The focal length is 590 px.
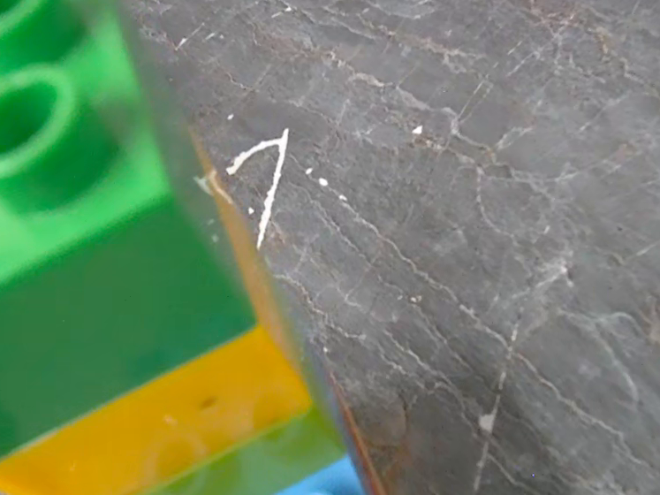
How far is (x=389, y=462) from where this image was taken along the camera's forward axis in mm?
139

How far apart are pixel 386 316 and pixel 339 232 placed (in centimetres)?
3.1

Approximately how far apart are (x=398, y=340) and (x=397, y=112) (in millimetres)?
78

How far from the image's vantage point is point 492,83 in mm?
197

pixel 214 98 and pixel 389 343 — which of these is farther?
pixel 214 98

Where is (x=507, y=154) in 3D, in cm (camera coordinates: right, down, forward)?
(5.3, -2.5, 18.0)

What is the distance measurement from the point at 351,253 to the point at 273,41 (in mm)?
100

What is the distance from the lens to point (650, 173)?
164mm

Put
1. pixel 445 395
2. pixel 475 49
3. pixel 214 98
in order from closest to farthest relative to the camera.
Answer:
pixel 445 395 → pixel 475 49 → pixel 214 98

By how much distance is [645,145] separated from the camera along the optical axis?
17.0cm

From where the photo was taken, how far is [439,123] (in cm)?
19.3

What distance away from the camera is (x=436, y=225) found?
173 millimetres

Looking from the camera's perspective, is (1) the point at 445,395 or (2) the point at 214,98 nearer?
(1) the point at 445,395

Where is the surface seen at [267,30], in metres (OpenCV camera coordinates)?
(-0.025, -0.078, 0.241)

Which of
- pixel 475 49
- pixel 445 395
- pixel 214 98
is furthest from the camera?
pixel 214 98

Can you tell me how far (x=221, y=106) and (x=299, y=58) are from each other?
0.109 feet

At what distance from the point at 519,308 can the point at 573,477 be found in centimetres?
4.2

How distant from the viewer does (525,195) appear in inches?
6.72

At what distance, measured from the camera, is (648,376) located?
13.5 centimetres

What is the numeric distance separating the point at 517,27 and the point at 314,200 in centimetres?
8.9

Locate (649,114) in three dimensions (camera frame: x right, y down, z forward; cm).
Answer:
(9.3, -3.5, 17.5)

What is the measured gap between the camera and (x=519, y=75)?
196 millimetres
